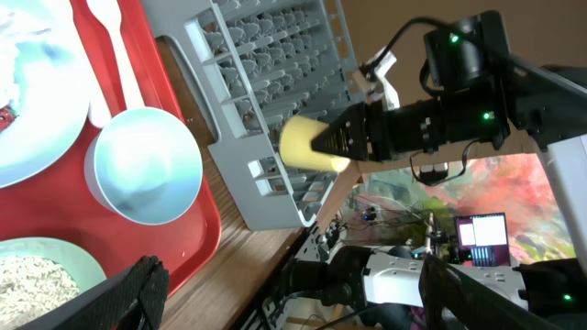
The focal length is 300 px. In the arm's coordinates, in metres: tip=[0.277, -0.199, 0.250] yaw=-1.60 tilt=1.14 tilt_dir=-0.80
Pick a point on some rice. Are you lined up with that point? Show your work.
Rice: pixel (38, 284)
Spot straight below the gripper: (16, 250)
Gap right in the image ≈ 0.018 m
Gap up in the image ≈ -0.027 m
Image right, in the arm's axes = (cos(yaw), sin(yaw)) = (cos(-1.60), sin(-1.60)) = (-0.029, -1.000)
Image up, in the arm's axes = (-sin(yaw), cos(yaw)) = (1.000, -0.029)
Move = gap right × image right + gap up × image up = 0.018 × (-0.029, -1.000) + (-0.027) × (1.000, -0.029) = (-0.028, -0.017) m
Goal = tip + move = (0.277, -0.199) + (-0.028, -0.017) = (0.249, -0.216) m
Length of the move = √((-0.028)² + (-0.017)²) = 0.033 m
Lined up (within 0.02 m)? 0.033 ≥ 0.02, so no
